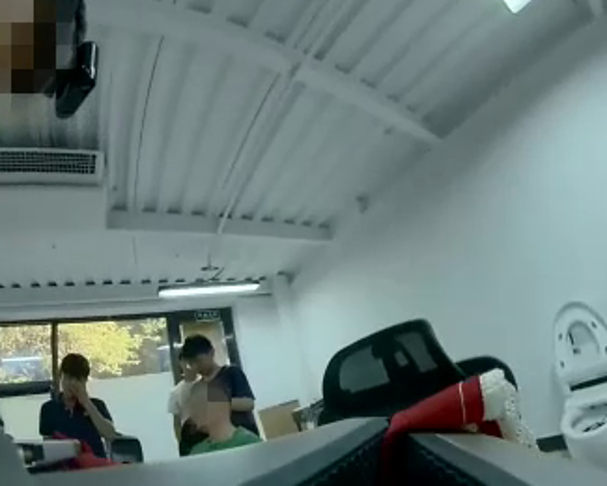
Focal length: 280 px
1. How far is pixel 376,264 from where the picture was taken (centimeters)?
Looks like 277.0 cm.
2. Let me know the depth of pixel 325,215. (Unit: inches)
130.3 in or so.
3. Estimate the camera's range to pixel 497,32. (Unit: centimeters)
Estimated at 146.9 cm.
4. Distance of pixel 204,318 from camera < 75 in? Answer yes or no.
no
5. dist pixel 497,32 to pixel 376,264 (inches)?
Looks like 89.2 in.
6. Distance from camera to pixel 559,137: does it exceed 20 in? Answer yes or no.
yes
